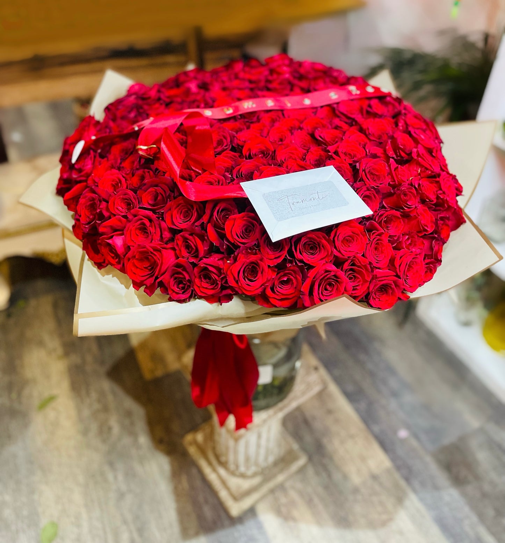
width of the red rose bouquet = 70cm
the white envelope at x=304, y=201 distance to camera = 96cm
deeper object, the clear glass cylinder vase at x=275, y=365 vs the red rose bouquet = the clear glass cylinder vase
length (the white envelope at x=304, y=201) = 17cm
